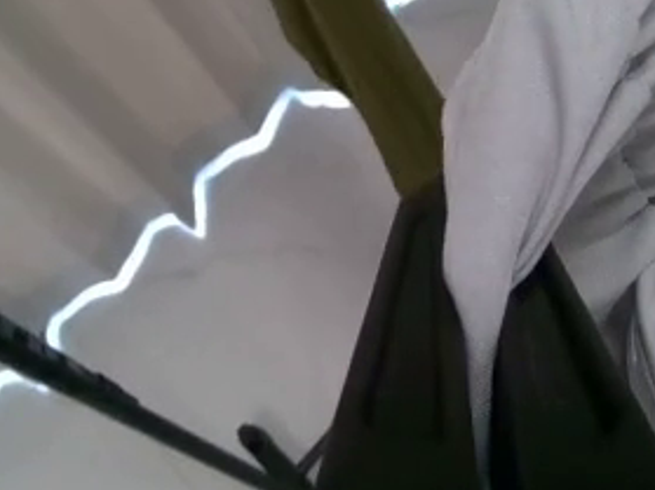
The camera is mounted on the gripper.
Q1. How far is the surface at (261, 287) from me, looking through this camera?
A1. Approximately 144 cm.

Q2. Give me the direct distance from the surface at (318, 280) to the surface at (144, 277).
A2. Approximately 39 cm.

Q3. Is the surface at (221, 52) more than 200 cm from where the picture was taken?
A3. No.

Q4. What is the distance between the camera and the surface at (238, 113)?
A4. Approximately 160 cm.

